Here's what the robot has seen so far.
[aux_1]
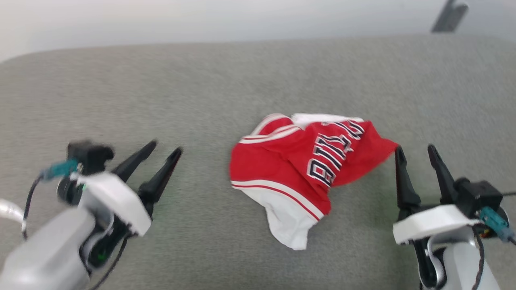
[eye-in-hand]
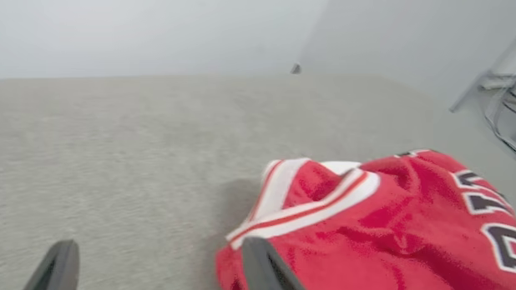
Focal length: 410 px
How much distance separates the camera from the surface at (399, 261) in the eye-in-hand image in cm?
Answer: 23.0 cm
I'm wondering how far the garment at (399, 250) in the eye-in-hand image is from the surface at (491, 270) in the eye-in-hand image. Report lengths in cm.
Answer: 4.4 cm
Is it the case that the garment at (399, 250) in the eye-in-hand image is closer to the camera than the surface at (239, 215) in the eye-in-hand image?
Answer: yes
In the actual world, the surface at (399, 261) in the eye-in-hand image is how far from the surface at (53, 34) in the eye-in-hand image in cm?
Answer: 43.0 cm
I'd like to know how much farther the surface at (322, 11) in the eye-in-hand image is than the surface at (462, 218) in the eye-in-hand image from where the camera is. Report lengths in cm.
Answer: 54.1 cm
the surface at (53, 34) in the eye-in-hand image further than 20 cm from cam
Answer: yes
